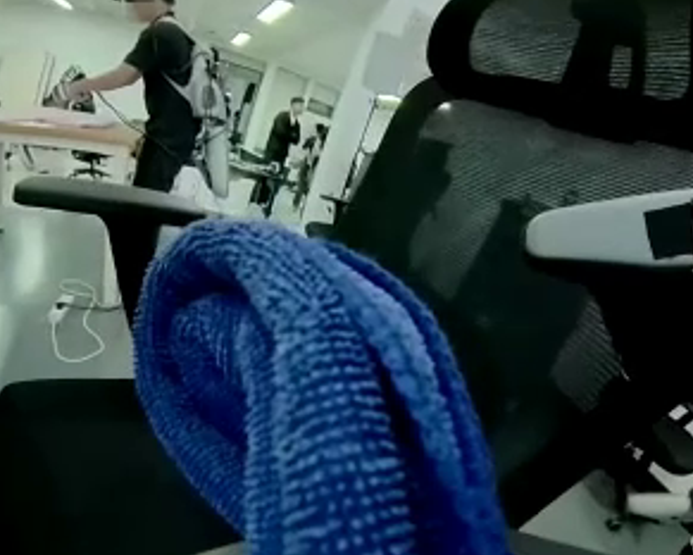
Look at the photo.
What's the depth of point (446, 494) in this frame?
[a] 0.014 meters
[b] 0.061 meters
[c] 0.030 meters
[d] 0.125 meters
b
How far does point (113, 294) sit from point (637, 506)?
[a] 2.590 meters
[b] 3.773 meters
a
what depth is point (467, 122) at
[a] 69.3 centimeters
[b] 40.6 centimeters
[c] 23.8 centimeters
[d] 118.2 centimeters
b
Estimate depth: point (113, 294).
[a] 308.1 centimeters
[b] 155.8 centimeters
b
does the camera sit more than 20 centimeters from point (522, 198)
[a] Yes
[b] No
a
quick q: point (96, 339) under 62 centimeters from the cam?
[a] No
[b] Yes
a
